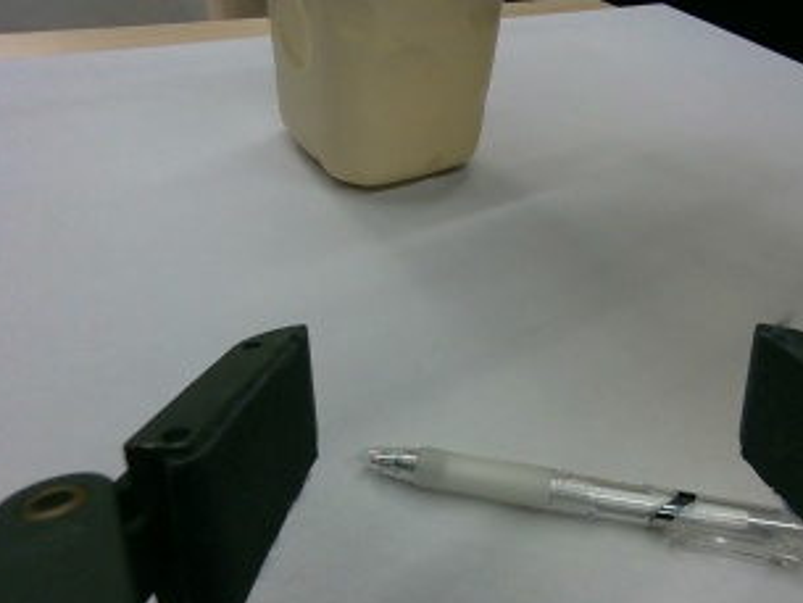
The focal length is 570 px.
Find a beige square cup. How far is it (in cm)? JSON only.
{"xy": [380, 59], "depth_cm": 22.2}
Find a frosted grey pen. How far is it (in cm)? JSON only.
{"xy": [720, 525], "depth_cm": 16.3}
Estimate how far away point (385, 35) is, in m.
0.216
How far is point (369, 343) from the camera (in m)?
0.203
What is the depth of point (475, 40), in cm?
24.2
